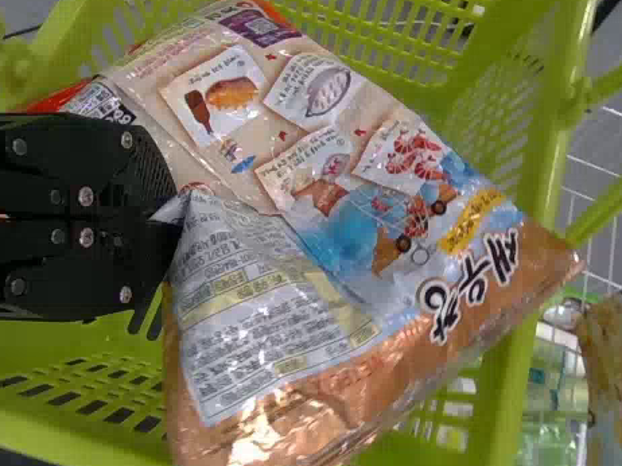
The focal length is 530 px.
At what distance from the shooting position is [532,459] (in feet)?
2.047

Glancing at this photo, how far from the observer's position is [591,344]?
436mm

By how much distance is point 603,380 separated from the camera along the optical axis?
0.411 metres

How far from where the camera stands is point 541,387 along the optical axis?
647 mm

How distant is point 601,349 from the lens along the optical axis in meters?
0.423

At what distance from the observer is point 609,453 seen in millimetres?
389
